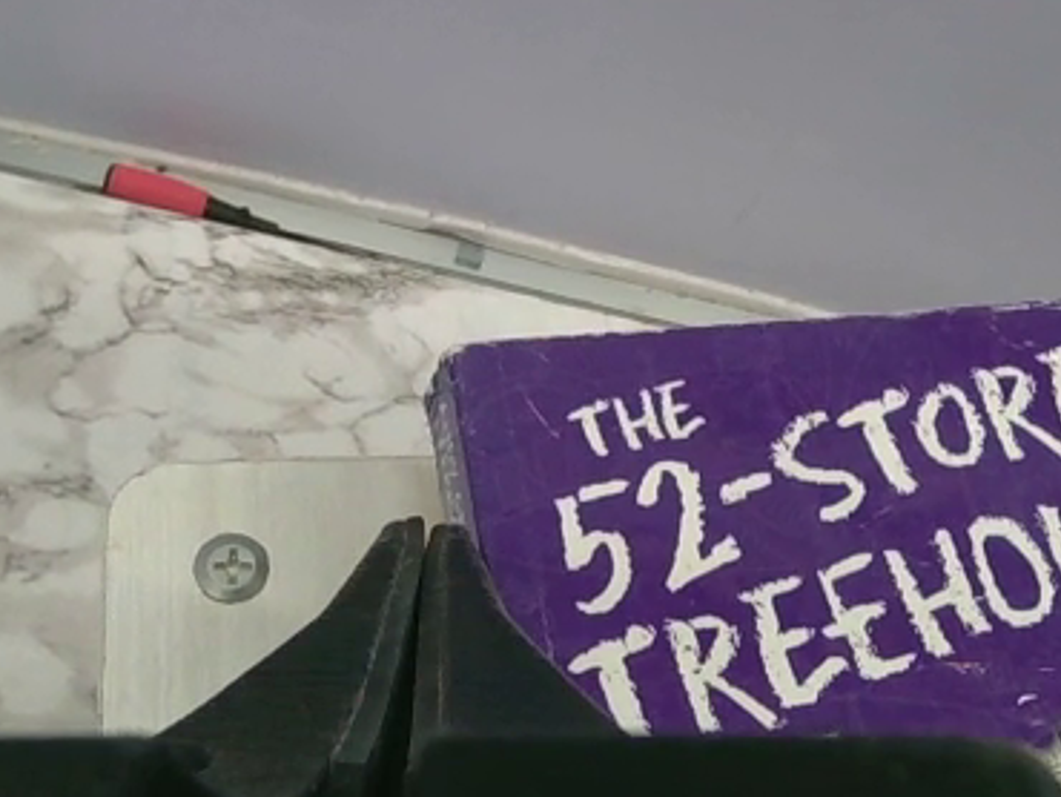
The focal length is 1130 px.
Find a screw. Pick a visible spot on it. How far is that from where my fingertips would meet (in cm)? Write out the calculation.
Where the fingertips would meet: at (429, 549), depth ≈ 14.9 cm
Screw: at (230, 563), depth ≈ 18.4 cm
Forward = object depth - fingertip depth = 18.4 - 14.9 = 3.5 cm
Right of the fingertips ≈ -3.4 cm
Down from the fingertips ≈ 0.7 cm
Straight-line distance = √(forward² + right² + down²) = √(3.5² + (-3.4)² + 0.7²) = 4.9 cm
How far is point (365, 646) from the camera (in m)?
0.099
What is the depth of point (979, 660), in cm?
15.4
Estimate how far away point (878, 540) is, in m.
0.160
